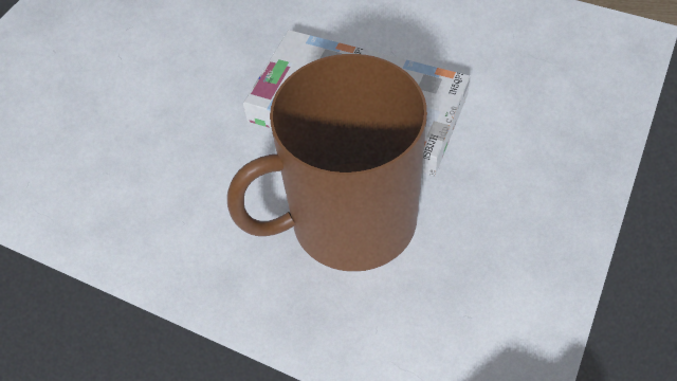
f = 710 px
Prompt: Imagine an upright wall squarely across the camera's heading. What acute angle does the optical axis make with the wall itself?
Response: 34 degrees.

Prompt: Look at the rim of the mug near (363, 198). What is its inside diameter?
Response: 8.3 centimetres.

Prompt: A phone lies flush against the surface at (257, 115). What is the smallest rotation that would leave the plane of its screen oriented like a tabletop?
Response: 90 degrees.

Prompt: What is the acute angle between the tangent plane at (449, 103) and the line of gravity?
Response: 90 degrees.

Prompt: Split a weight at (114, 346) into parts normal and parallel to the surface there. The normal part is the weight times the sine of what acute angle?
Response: 90 degrees.

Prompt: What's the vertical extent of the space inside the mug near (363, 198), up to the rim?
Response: 10.5 centimetres.

